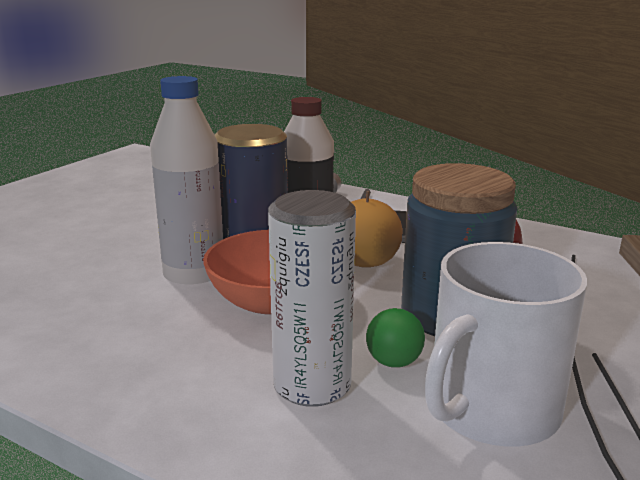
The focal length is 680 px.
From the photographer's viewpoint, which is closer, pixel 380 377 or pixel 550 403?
pixel 550 403

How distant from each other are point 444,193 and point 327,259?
12.1 centimetres

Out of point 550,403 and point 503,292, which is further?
point 503,292

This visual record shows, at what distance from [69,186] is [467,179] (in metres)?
0.541

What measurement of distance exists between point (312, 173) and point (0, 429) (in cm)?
35.6

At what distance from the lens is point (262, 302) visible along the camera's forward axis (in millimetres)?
520

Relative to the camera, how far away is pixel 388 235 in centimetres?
60.5

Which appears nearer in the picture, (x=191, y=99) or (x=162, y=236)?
(x=191, y=99)

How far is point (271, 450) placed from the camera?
40.7 centimetres

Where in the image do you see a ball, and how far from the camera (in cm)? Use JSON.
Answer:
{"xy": [395, 337], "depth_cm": 46.3}

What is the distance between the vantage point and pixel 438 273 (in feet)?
1.630

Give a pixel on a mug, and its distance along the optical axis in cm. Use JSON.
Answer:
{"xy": [504, 342], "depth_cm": 38.3}

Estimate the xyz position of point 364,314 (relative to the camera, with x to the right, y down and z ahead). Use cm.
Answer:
(3.6, 6.1, 55.6)

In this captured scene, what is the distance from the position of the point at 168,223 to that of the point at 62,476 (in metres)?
1.132

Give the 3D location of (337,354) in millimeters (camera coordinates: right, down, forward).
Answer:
(11, 72, 431)

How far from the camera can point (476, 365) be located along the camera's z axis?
397mm

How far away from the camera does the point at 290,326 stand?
16.54 inches

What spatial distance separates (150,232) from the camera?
2.330ft

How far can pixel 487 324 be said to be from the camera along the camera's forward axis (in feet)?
1.258
